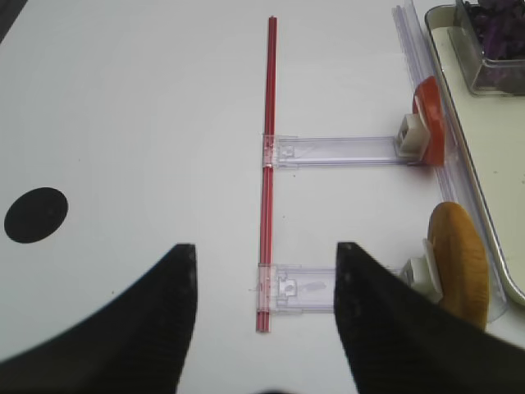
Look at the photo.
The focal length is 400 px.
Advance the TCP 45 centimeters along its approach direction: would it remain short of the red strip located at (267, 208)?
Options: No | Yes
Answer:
No
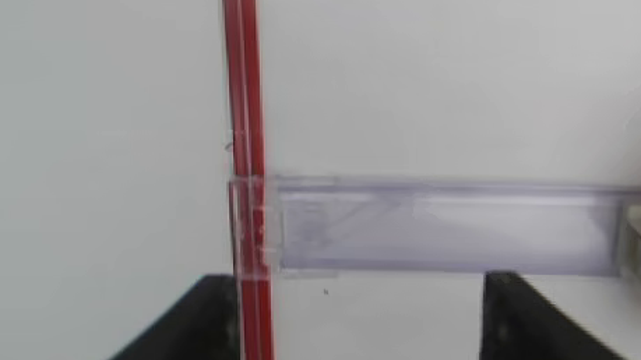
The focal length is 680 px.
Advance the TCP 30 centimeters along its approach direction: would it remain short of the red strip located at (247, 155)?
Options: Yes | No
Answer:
No
